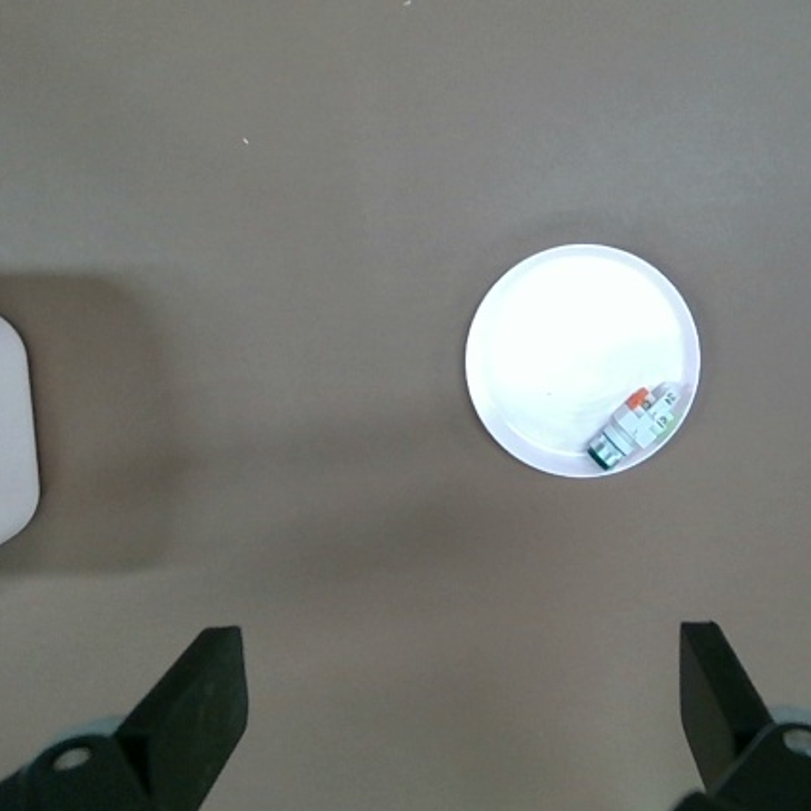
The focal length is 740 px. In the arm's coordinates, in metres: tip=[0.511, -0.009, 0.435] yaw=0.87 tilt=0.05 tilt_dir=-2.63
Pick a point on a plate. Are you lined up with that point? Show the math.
Plate: at (565, 348)
Spot straight below the gripper: (518, 389)
Offset right in the image: about 0.039 m
Offset up in the image: about 0.033 m
Image right, in the arm's axes = (cos(yaw), sin(yaw)) = (cos(0.87), sin(0.87)) = (0.645, 0.764)
Image up, in the arm's axes = (-sin(yaw), cos(yaw)) = (-0.764, 0.645)
Move = offset right * image right + offset up * image up = 0.039 * (0.645, 0.764) + 0.033 * (-0.764, 0.645) = (0.000, 0.051) m
New position = tip + move = (0.511, -0.009) + (0.000, 0.051) = (0.511, 0.042) m
Length of the move = sqrt(0.000^2 + 0.051^2) = 0.051 m
Lined up (within 0.02 m)? 0.051 >= 0.02, so no
